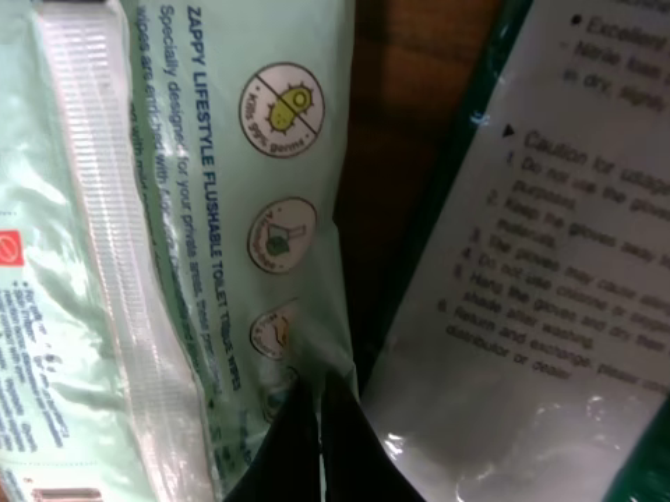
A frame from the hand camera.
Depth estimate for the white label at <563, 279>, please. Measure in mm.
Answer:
81 mm.
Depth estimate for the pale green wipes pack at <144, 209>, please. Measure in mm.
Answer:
72 mm.
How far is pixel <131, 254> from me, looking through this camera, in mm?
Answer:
75 mm.
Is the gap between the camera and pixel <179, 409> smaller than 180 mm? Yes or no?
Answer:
Yes.
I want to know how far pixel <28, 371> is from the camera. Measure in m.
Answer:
0.080 m.
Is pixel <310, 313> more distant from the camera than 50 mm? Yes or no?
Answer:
Yes.
